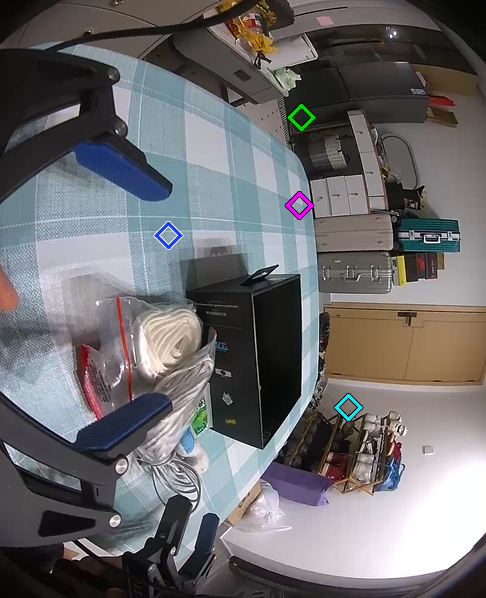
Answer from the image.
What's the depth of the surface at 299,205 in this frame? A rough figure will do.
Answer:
Estimated at 490 millimetres.
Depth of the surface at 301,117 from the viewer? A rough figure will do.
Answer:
Around 1635 millimetres.
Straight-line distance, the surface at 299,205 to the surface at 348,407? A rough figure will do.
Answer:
It's about 2306 millimetres.
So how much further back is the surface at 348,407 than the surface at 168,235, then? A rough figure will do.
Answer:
1828 millimetres farther.
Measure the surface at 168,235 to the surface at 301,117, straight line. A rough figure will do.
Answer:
roughly 2302 millimetres
